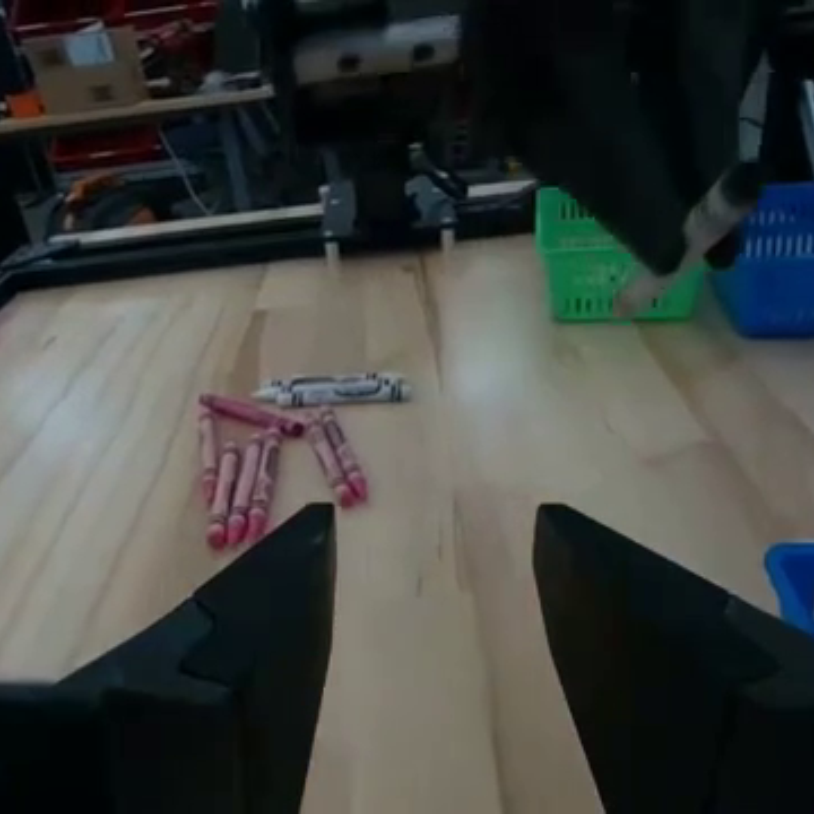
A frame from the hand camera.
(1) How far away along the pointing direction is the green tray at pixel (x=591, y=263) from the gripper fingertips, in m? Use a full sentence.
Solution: The green tray at pixel (x=591, y=263) lies ahead of the gripper tips, along the gripper axis, by 0.38 m.
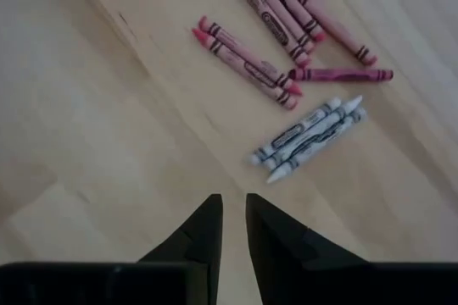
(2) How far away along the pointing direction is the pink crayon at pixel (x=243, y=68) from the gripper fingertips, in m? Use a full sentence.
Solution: The pink crayon at pixel (x=243, y=68) lies ahead of the gripper tips, along the gripper axis, by 0.11 m.
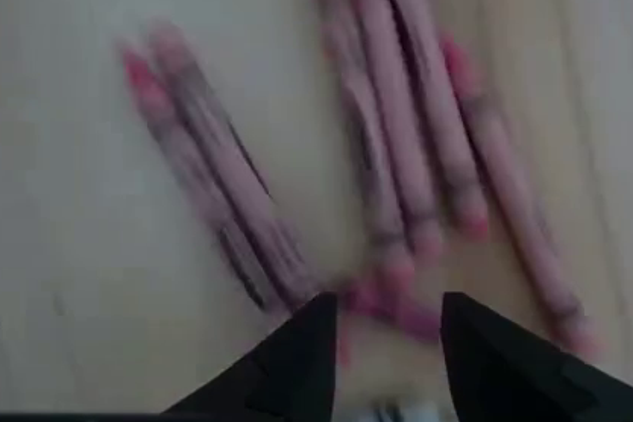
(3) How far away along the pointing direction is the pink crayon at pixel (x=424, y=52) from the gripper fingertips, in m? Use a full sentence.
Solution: The pink crayon at pixel (x=424, y=52) lies ahead of the gripper tips, along the gripper axis, by 0.04 m.
